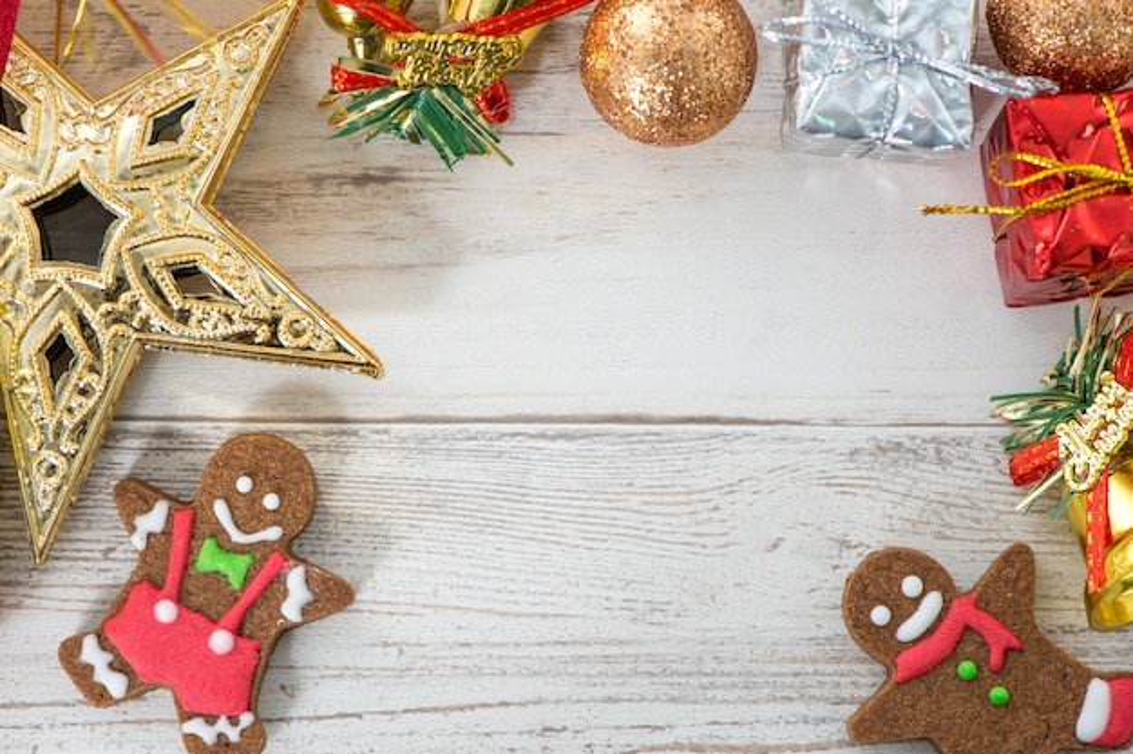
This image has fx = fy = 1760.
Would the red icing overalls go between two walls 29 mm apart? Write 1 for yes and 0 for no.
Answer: 0
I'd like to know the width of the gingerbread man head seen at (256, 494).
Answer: 30 mm
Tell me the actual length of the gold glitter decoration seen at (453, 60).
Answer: 33 mm
